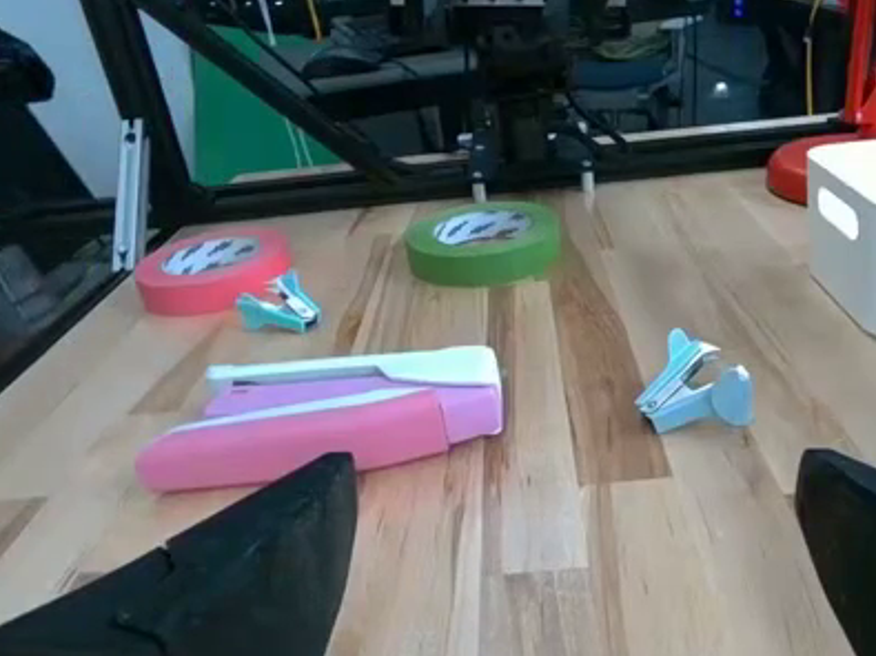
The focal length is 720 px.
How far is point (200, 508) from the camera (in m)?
0.34
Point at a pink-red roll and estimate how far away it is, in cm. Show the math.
Location: (220, 264)
Edges: (140, 292), (288, 250)
Size in pixels = sqrt((288 - 140)**2 + (292 - 250)**2) = 154 px
Physical size ~ 11.4 cm
Depth = focal length * physical size / size in pixels = 720 * 11.4 / 154 = 53.3 cm
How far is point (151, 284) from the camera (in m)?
0.54
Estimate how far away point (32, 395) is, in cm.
45.8
